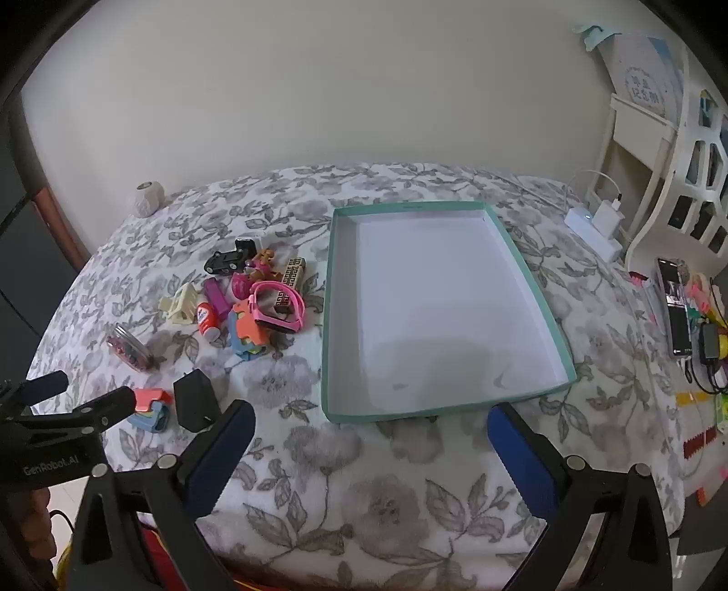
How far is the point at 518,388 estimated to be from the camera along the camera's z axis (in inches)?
9.28

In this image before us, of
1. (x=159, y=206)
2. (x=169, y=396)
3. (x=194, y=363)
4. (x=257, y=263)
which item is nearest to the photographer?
(x=169, y=396)

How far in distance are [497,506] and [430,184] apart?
0.50 metres

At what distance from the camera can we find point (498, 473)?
0.637ft

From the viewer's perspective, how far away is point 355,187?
47.4cm

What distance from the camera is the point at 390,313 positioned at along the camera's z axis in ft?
0.98

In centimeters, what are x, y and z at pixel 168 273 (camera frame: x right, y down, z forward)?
(-34.3, -8.0, 38.5)

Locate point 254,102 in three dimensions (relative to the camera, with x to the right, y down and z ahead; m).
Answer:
(-0.261, -0.499, 0.454)

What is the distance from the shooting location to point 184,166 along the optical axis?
58.1 centimetres

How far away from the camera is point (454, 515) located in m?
0.18

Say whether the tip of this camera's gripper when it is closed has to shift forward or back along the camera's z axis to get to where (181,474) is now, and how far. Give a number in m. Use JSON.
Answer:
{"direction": "back", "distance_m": 0.071}

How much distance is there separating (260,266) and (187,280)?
152 millimetres

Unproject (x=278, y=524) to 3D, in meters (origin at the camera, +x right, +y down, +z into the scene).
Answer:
(-0.076, 0.170, 0.179)

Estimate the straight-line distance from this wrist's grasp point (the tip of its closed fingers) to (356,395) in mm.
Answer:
124

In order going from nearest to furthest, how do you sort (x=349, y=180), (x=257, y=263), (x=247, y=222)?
(x=257, y=263) → (x=247, y=222) → (x=349, y=180)

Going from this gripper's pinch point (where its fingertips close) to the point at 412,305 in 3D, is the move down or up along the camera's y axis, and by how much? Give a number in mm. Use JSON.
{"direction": "up", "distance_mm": 53}

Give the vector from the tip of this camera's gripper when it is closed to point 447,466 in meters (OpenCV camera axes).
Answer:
(0.064, 0.085, 0.075)

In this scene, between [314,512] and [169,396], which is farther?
[169,396]

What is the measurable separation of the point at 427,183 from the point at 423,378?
382 millimetres

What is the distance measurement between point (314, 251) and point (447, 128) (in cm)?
40.4

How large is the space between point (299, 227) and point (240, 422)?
373mm

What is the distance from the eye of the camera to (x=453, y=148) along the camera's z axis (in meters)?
0.51

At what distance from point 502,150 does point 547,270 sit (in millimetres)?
344

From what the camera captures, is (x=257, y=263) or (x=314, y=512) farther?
(x=257, y=263)

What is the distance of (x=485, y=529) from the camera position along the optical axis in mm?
165

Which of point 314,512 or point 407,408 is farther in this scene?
point 407,408

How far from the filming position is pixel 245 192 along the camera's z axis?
0.52 m
